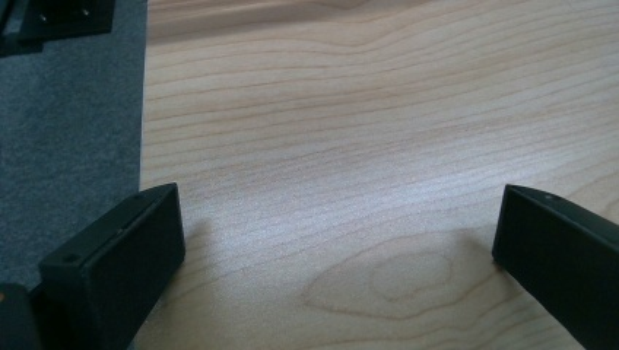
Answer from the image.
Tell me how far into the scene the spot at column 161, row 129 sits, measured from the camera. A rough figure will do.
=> Approximately 116 mm.
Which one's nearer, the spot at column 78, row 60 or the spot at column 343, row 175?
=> The spot at column 343, row 175.
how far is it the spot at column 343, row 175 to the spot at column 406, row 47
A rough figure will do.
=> Approximately 69 mm.
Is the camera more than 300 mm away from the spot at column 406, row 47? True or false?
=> False.
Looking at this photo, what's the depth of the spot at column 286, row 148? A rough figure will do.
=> Approximately 113 mm.
